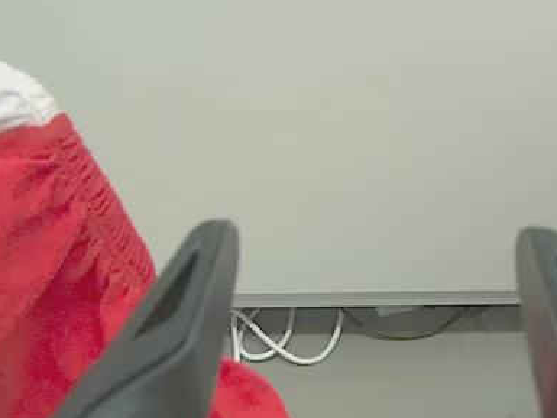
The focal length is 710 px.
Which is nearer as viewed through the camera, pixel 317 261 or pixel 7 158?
pixel 7 158

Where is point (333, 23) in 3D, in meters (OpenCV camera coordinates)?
(0.050, -0.171, 0.652)

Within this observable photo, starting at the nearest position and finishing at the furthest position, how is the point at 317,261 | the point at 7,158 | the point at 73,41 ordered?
the point at 7,158 → the point at 73,41 → the point at 317,261

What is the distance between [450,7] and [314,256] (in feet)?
1.02

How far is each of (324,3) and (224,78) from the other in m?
0.12

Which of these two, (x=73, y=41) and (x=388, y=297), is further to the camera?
(x=388, y=297)

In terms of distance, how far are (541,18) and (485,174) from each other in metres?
0.17

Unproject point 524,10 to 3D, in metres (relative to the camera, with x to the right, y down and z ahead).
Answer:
(0.220, -0.179, 0.614)

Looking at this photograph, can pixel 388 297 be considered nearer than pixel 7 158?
No

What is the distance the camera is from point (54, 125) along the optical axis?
17.7 centimetres

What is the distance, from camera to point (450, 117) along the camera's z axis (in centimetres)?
68.0

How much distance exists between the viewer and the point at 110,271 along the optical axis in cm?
18.3

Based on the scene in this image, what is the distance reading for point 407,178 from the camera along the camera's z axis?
2.372 ft

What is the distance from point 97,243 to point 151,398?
0.11 m

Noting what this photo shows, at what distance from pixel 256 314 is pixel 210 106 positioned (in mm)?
308

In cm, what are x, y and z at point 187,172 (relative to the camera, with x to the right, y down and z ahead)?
(-9.4, -3.8, 76.3)

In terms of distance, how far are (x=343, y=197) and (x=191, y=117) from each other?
0.17 meters

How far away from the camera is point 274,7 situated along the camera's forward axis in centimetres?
65.5

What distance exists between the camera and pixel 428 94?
26.42 inches

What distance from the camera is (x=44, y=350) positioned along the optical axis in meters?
0.17

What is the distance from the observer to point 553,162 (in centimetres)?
68.4

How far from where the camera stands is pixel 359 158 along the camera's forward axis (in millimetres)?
719

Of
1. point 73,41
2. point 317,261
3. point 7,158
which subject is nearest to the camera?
point 7,158
